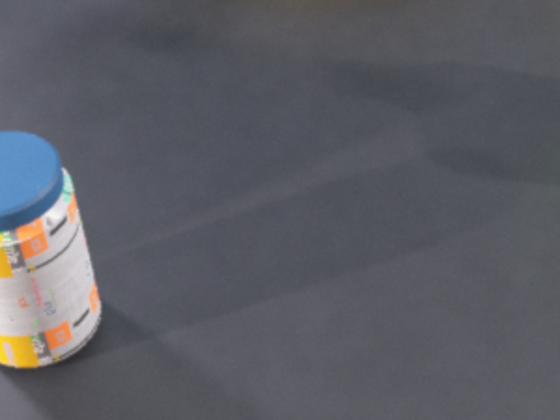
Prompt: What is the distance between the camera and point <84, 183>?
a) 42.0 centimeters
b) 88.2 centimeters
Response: b)

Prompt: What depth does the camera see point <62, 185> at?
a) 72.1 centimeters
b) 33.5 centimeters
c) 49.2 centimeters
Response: a)

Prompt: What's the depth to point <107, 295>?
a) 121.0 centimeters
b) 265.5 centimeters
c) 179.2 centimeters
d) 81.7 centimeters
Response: d)

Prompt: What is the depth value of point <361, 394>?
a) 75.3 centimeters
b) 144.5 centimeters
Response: a)

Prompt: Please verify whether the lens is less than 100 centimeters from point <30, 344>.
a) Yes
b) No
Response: a)

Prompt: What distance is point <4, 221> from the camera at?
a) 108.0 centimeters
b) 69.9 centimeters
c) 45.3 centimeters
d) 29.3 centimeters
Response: b)

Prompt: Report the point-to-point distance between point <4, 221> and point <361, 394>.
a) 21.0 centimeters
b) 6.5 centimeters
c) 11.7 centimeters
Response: a)

